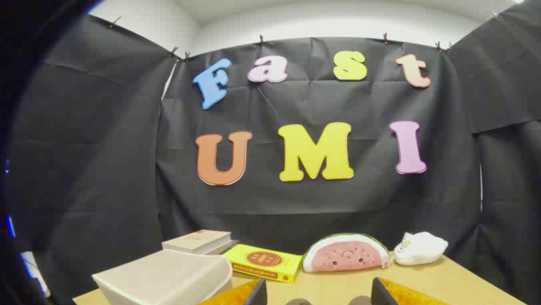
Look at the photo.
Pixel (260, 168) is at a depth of 1092mm.
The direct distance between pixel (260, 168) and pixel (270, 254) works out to 506mm.
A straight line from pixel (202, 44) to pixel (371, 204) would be 1852mm long.
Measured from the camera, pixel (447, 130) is 844mm away.
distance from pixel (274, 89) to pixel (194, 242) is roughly 969mm
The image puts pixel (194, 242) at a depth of 701mm.
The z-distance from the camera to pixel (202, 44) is 1534mm.
